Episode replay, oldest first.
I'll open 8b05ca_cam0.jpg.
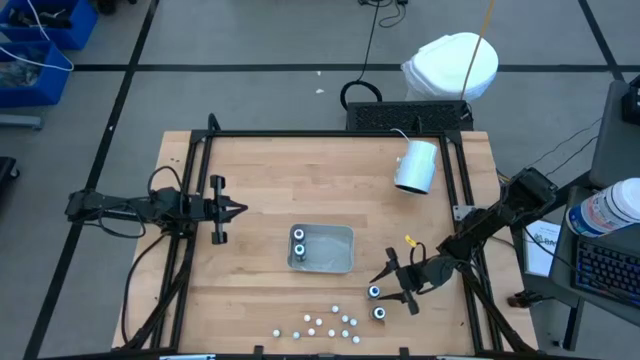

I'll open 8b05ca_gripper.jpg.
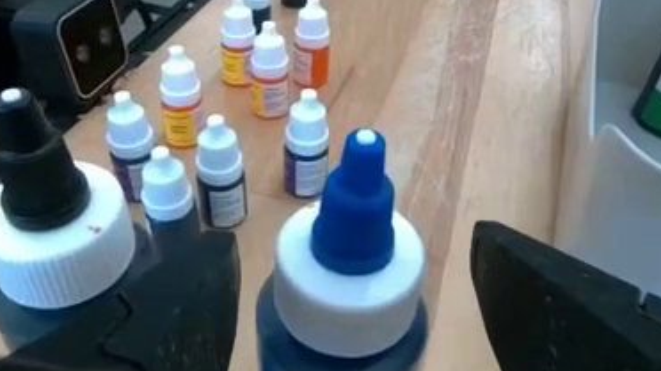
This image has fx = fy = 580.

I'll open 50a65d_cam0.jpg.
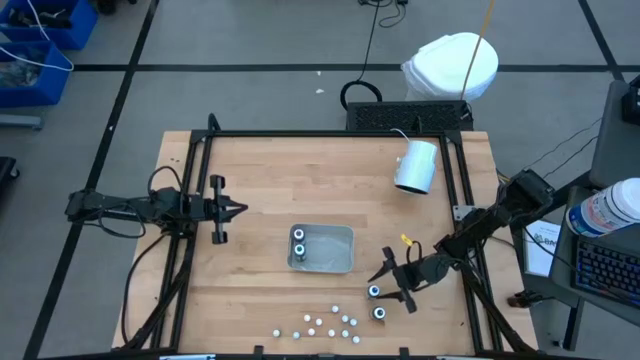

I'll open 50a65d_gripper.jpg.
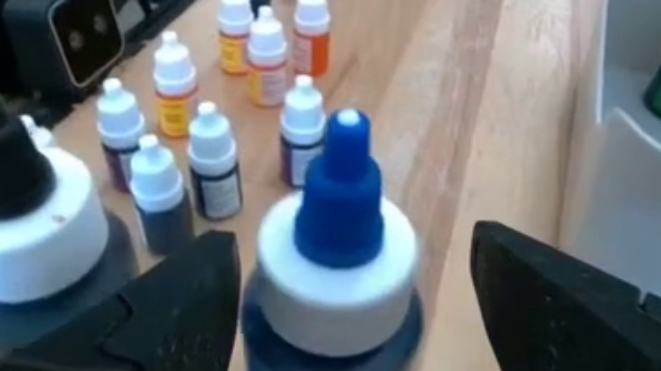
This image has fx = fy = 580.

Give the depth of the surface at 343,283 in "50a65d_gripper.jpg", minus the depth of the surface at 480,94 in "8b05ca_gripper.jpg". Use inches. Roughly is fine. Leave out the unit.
-9
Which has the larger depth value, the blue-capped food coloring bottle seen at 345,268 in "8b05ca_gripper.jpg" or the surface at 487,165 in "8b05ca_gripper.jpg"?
surface at 487,165 in "8b05ca_gripper.jpg"
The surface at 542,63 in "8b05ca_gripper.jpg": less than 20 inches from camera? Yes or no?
yes
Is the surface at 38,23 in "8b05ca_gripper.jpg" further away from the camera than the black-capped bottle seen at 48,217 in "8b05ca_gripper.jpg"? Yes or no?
yes
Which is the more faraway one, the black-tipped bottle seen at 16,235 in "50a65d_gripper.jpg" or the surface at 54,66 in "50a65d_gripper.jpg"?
surface at 54,66 in "50a65d_gripper.jpg"
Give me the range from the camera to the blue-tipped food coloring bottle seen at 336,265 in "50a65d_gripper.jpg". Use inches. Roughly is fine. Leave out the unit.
4
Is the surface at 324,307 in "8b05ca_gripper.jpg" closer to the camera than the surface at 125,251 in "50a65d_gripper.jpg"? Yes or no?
yes
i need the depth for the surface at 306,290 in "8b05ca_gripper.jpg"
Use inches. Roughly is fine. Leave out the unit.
4
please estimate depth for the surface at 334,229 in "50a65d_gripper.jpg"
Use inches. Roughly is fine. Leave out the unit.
3
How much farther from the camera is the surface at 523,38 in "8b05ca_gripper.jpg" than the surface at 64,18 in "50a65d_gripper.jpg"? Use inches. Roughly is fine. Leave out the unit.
4
